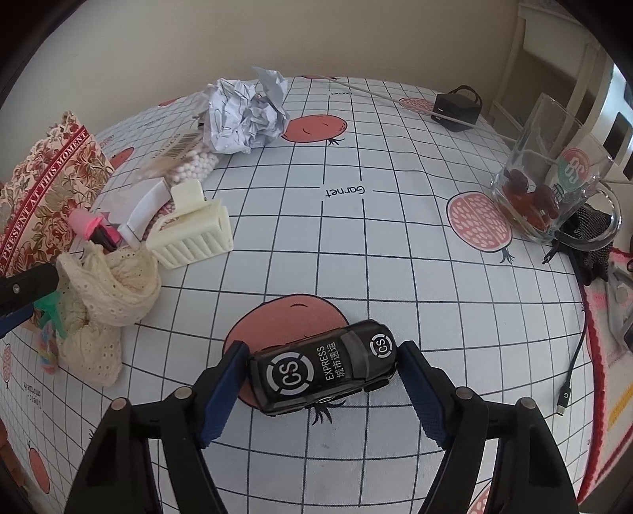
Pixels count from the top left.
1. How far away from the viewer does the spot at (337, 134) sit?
The depth is 20.9 centimetres.
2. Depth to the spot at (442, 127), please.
22.8 centimetres or so.
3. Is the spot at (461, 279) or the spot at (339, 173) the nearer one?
Pretty sure it's the spot at (461, 279).
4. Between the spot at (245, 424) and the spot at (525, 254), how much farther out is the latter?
It's 4.3 centimetres deeper.
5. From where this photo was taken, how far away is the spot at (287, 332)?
The camera is 12.7 centimetres from the spot at (287, 332).
